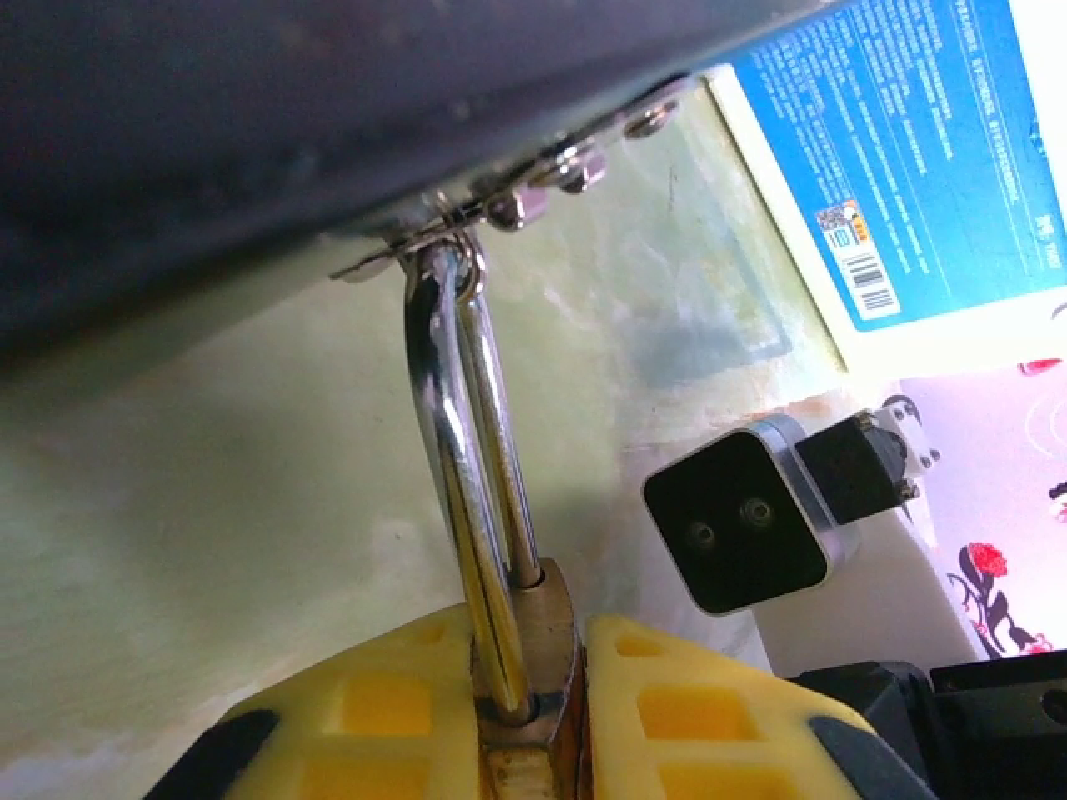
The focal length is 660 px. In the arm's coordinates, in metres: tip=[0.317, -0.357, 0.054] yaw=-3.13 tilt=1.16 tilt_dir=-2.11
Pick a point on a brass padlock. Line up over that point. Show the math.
Brass padlock: at (564, 642)
Where the gripper would land: (371, 613)
Offset right in the picture ≈ -0.010 m, ignoring height (the point only appears right of the landing spot because of the viewpoint)
Offset up in the picture ≈ -0.006 m
Picture right, in the arm's axes = (cos(yaw), sin(yaw)) = (cos(-3.13), sin(-3.13)) = (-1.000, -0.012)
Picture up, in the arm's axes = (-sin(yaw), cos(yaw)) = (0.012, -1.000)
Move = offset right · picture right + offset up · picture up = -0.010 · (-1.000, -0.012) + (-0.006) · (0.012, -1.000) = (0.010, 0.006) m
Goal = tip + move = (0.317, -0.357) + (0.010, 0.006) = (0.327, -0.351) m
Length of the move = √(0.010² + 0.006²) = 0.012 m
Lined up before moving (within 0.02 m)? 0.012 < 0.02, so yes
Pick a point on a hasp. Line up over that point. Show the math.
Hasp: at (437, 250)
Where the gripper would land: (371, 613)
Offset right in the picture ≈ -0.042 m, ignoring height (the point only appears right of the landing spot because of the viewpoint)
Offset up in the picture ≈ 0.029 m
Picture right, in the arm's axes = (cos(yaw), sin(yaw)) = (cos(-3.13), sin(-3.13)) = (-1.000, -0.012)
Picture up, in the arm's axes = (-sin(yaw), cos(yaw)) = (0.012, -1.000)
Move = offset right · picture right + offset up · picture up = -0.042 · (-1.000, -0.012) + 0.029 · (0.012, -1.000) = (0.042, -0.028) m
Goal = tip + move = (0.317, -0.357) + (0.042, -0.028) = (0.359, -0.385) m
Length of the move = √(0.042² + (-0.028)²) = 0.050 m
Lined up before moving (within 0.02 m)? 0.050 ≥ 0.02, so no
